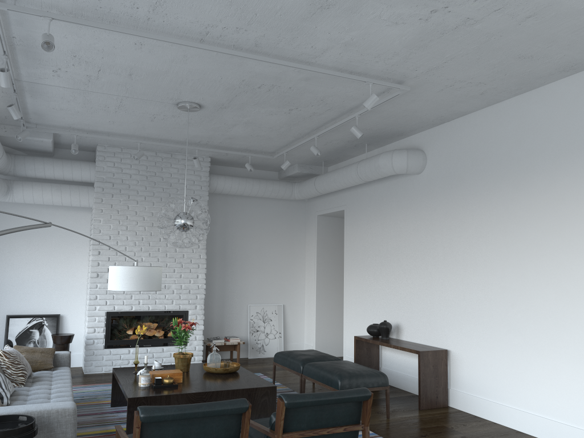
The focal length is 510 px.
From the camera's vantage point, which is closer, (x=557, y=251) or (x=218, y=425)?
(x=218, y=425)

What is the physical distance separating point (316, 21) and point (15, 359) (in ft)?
12.5

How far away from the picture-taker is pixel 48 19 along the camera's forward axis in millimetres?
3452

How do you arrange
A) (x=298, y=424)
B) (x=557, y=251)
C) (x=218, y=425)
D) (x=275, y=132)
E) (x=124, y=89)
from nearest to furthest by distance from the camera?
1. (x=218, y=425)
2. (x=298, y=424)
3. (x=557, y=251)
4. (x=124, y=89)
5. (x=275, y=132)

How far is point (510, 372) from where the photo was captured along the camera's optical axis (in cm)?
489

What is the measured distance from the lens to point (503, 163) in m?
5.12

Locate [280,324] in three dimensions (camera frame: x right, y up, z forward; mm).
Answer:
(-193, -1822, 8755)

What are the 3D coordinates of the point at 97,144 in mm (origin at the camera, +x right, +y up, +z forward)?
(-2799, 1078, 7268)

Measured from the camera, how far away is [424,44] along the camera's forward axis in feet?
12.9

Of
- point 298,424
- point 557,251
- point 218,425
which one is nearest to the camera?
point 218,425

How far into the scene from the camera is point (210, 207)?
8.48 metres

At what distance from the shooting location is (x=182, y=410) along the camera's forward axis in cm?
278

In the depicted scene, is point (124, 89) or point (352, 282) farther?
point (352, 282)

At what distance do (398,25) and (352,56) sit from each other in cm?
60

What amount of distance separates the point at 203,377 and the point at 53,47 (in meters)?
3.20

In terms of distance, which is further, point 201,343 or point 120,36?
point 201,343

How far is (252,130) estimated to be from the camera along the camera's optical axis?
642cm

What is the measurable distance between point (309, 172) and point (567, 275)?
4706 millimetres

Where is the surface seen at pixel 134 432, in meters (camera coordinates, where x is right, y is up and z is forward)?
(-0.84, -1.14, 2.71)

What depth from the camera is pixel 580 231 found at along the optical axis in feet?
14.2

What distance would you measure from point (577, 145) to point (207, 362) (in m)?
4.04

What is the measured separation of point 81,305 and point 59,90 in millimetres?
3629

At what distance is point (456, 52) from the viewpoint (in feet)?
13.3
